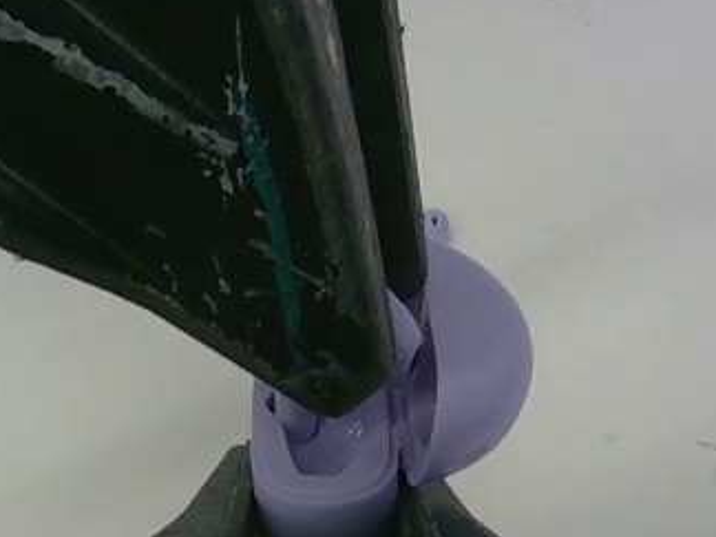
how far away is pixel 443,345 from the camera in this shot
roughly 0.114 m
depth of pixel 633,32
roughly 0.502 m
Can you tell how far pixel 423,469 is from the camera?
roughly 0.107 m
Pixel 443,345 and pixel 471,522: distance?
roughly 0.023 m
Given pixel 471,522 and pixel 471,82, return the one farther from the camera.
pixel 471,82
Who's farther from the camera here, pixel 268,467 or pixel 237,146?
pixel 268,467
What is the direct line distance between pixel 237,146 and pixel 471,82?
roughly 0.396 m
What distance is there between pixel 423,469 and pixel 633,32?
roughly 0.448 m
